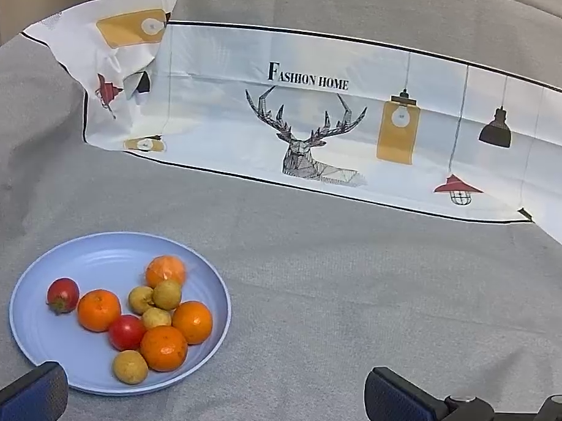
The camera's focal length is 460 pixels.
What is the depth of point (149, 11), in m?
0.613
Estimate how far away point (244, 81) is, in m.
0.677
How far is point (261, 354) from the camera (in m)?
0.386
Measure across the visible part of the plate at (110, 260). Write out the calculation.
True size ≈ 19.0 cm
Edge pixels: (9, 313), (230, 313)
Apparent size = 230 - 9 = 221 px
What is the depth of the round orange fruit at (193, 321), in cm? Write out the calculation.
True size ≈ 3.7 cm
Edge pixels: (179, 304), (207, 337)
Apparent size = √((207 - 179)² + (337 - 304)²) = 43 px
Distance = focal length × true size / apparent size = 460 × 3.7 / 43 = 39.6 cm
